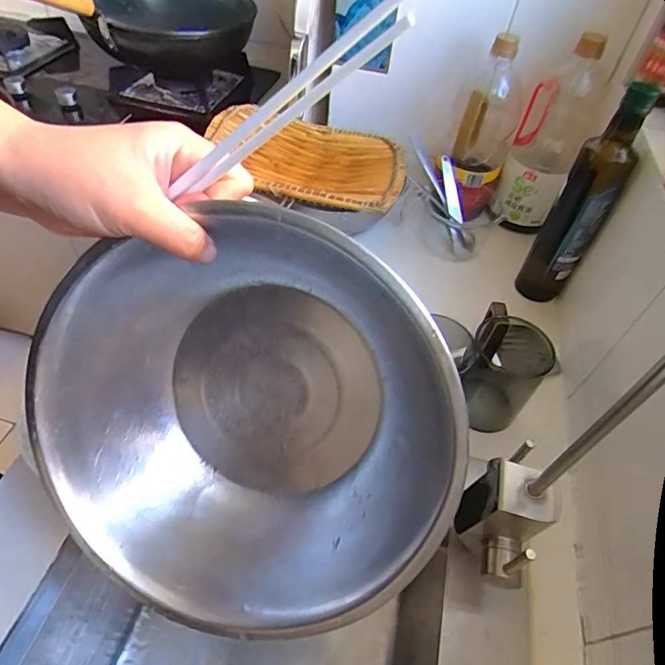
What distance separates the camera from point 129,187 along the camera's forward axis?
225 millimetres

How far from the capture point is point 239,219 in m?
0.251

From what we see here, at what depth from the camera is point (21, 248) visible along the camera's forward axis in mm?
937

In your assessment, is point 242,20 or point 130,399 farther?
point 242,20

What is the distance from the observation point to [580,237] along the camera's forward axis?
1.841 feet

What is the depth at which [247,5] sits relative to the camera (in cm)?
84.1

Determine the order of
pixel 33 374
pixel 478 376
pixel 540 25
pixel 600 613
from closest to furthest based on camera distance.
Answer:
pixel 33 374, pixel 600 613, pixel 478 376, pixel 540 25

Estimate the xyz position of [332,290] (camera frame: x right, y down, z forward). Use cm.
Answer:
(0.0, -2.7, 30.5)

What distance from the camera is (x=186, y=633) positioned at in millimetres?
537

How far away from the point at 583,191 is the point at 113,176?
1.724 feet

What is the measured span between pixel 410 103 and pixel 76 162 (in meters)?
0.774

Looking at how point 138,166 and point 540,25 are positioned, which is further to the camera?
point 540,25

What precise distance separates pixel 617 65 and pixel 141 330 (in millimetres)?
658

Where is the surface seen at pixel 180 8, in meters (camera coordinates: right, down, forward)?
(-0.276, -0.588, 0.849)

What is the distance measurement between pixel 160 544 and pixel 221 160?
26.0 cm

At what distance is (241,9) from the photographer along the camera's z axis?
0.851 metres

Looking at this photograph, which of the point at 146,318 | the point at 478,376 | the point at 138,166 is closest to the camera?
the point at 138,166

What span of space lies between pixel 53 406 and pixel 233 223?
0.552 ft

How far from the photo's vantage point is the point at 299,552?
32.4cm

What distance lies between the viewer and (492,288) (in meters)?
0.689

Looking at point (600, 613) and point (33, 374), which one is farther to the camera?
point (600, 613)

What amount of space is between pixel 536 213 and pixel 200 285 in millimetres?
559

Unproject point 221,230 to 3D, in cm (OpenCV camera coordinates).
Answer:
(-6.2, -5.8, 26.4)
